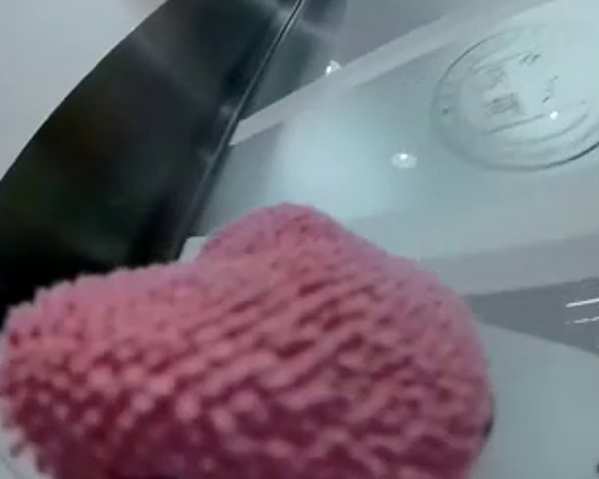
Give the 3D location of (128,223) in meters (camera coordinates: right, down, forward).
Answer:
(-0.242, -0.011, 0.396)

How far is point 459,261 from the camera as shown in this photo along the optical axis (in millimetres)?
135

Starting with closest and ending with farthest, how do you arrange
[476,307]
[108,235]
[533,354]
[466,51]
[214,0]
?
[533,354]
[476,307]
[466,51]
[108,235]
[214,0]

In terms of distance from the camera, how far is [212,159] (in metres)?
0.398

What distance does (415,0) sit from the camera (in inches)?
9.57

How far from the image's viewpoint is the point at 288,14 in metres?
0.559

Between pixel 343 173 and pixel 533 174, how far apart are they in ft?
0.427

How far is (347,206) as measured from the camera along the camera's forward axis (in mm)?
201

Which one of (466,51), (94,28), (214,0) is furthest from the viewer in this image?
(94,28)

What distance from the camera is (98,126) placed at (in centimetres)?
35.8

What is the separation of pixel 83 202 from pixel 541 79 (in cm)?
49.1

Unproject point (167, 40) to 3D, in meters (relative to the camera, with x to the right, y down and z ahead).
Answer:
(-0.248, -0.341, 0.423)

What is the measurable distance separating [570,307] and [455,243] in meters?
0.060

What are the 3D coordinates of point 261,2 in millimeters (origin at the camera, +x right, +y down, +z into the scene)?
(-110, -602, 597)

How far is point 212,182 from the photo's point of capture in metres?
0.380

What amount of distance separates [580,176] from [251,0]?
2.565 feet

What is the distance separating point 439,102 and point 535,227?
11.2 centimetres

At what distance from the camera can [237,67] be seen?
0.540 m

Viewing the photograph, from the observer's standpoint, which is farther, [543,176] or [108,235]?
[108,235]

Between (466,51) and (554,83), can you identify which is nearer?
(554,83)

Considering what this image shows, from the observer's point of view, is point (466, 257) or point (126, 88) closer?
point (466, 257)

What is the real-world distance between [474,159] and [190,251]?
0.294 meters

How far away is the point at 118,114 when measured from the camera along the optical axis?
0.378m
